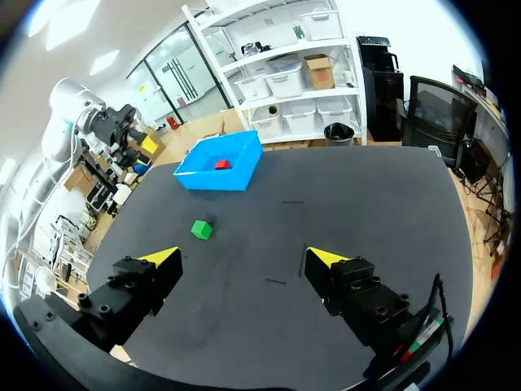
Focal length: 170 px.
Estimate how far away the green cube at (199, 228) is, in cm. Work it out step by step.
Physical size ~ 4.5 cm
Edge pixels: (192, 225), (211, 234)
Apparent size = sqrt((211 - 192)**2 + (234 - 225)**2) = 21 px
Distance from the camera = focal length * physical size / apparent size = 170 * 4.5 / 21 = 36.4 cm
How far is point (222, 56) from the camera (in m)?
2.484
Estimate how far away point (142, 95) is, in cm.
350.7
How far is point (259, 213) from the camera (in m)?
0.356
